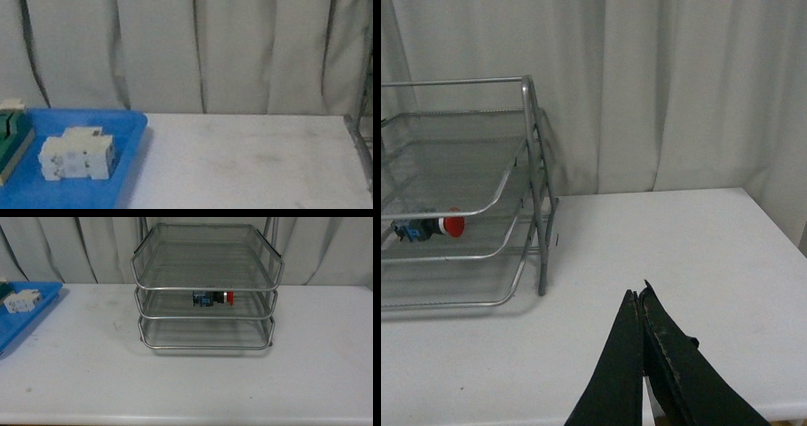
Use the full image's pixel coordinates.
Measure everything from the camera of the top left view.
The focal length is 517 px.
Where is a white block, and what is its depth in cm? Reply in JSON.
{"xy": [79, 157], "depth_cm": 59.1}
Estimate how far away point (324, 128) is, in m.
0.726
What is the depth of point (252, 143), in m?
0.688
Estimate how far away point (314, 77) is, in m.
0.699
